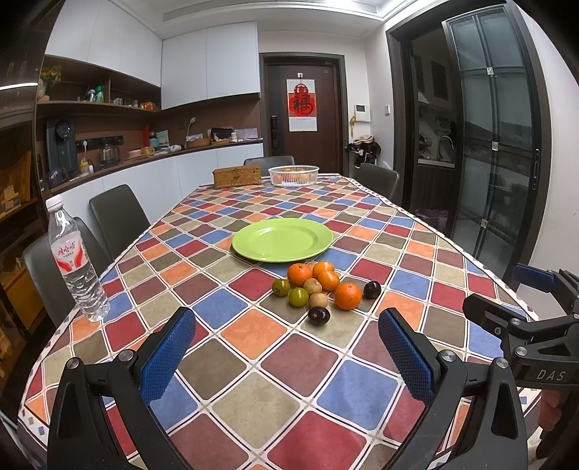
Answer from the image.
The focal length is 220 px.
Looking at pixel (121, 294) and the empty green plate at (282, 238), the one further back is the empty green plate at (282, 238).
The checked tablecloth at (253, 398) sits 19.0 cm from the camera.
Out of pixel (218, 163) and pixel (190, 240), the one further from the camera is pixel (218, 163).
Of the two, pixel (447, 154) and pixel (380, 298), the farther is pixel (447, 154).
Pixel (373, 88) appears at a camera distance of 191.1 cm.
